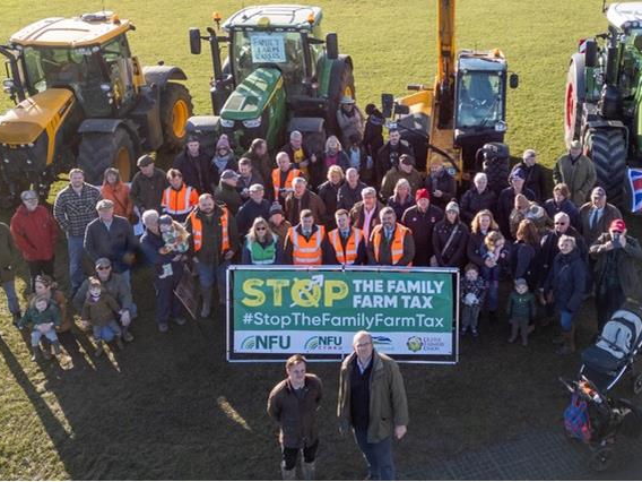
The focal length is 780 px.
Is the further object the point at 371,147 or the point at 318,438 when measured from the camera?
the point at 371,147

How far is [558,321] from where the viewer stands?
8110 millimetres

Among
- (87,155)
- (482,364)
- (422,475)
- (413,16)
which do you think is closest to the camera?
(422,475)

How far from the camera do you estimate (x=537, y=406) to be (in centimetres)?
694

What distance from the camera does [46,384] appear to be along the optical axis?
7575 millimetres

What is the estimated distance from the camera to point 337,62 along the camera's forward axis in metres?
12.5

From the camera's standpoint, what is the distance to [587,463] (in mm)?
6303

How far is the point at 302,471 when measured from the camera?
6203 millimetres

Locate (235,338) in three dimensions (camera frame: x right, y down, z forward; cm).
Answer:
(-82, 95, 752)

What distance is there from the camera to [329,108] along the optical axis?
38.9ft

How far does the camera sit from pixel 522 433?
21.8ft

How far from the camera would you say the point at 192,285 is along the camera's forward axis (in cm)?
840

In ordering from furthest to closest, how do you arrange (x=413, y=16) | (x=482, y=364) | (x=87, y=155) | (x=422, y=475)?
(x=413, y=16)
(x=87, y=155)
(x=482, y=364)
(x=422, y=475)

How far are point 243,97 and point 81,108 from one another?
92.9 inches

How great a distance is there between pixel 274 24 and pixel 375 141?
92.0 inches

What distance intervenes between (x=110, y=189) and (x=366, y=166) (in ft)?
11.6

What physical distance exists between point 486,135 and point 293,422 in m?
6.12

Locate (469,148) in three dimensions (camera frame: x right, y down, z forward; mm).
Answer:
(2044, -1266, 10627)

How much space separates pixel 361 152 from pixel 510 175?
2398 mm

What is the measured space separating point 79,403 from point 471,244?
4.05 m

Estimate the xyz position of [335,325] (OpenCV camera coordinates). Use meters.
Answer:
(0.14, 0.81, 7.42)

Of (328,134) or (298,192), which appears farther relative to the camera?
(328,134)

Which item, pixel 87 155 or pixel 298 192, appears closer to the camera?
pixel 298 192
